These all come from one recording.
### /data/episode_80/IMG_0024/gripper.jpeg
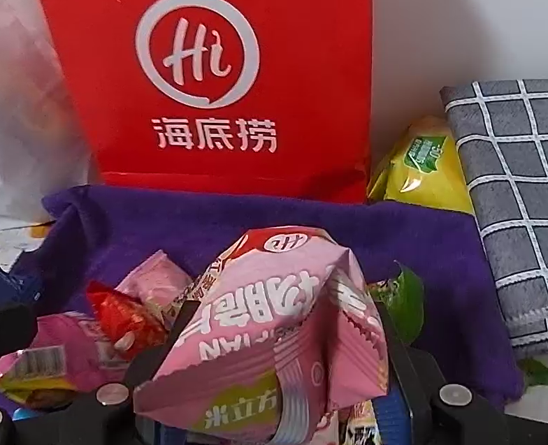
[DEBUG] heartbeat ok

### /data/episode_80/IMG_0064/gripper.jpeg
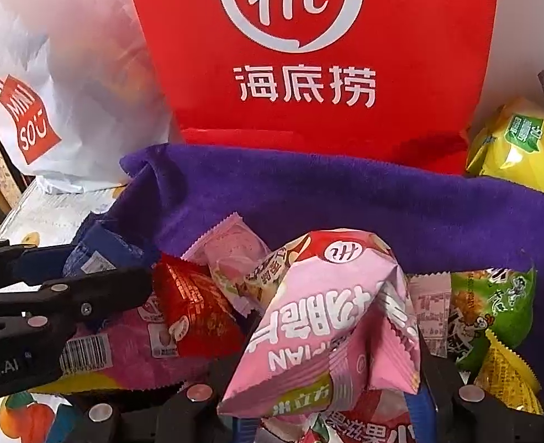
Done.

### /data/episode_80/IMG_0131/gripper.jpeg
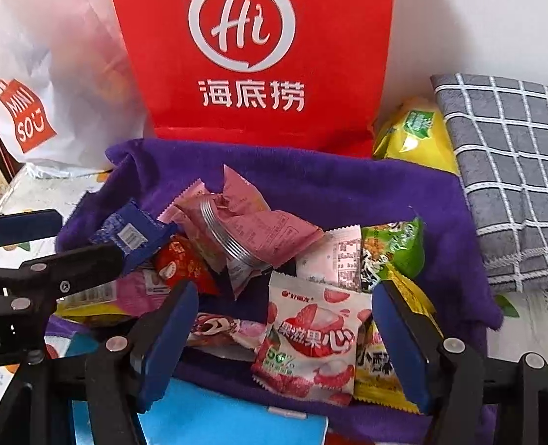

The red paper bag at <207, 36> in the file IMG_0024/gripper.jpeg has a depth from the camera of 25.1 cm.
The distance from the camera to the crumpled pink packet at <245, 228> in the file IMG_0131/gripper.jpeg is 19.7 cm.
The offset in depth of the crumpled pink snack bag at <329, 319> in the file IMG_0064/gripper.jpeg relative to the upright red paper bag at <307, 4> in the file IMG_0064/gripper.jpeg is -7.6 cm.
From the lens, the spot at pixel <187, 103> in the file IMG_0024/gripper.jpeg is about 29.2 cm away.
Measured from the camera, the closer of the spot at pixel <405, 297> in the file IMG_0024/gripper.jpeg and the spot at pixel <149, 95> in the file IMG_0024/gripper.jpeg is the spot at pixel <405, 297> in the file IMG_0024/gripper.jpeg.
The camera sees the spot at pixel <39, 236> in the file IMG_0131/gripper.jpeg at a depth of 15.9 cm.
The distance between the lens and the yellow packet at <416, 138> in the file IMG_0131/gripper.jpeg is 26.1 cm.
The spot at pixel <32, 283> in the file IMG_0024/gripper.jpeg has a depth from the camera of 16.3 cm.
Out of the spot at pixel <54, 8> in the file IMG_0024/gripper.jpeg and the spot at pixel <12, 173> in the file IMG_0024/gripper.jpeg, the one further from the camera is the spot at pixel <12, 173> in the file IMG_0024/gripper.jpeg.
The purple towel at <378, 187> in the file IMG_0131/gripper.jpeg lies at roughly 26.3 cm from the camera.
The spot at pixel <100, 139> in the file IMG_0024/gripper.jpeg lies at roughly 32.9 cm from the camera.
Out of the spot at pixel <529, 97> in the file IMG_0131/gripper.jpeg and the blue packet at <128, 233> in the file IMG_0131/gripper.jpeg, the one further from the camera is the spot at pixel <529, 97> in the file IMG_0131/gripper.jpeg.
